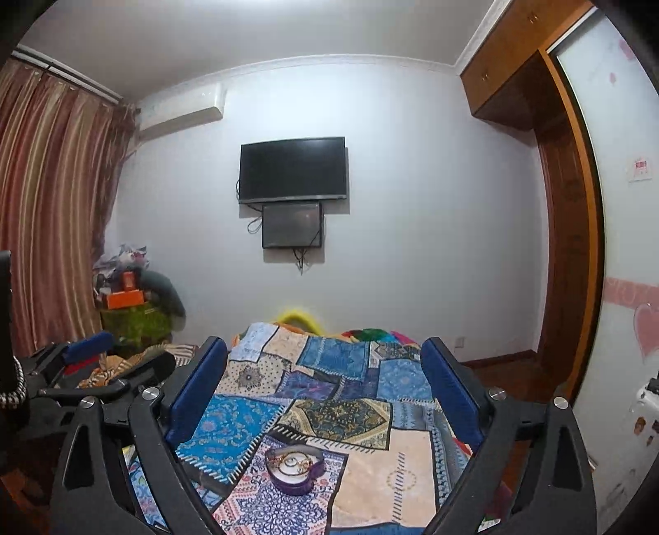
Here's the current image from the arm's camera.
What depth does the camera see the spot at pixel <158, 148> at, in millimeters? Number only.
1700
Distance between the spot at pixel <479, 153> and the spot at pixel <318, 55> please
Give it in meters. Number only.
1.507
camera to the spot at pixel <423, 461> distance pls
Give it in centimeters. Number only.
35.2
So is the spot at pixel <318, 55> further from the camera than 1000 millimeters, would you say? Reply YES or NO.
YES.
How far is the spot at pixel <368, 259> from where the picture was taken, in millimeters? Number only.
1657
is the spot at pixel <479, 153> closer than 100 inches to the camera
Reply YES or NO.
YES.
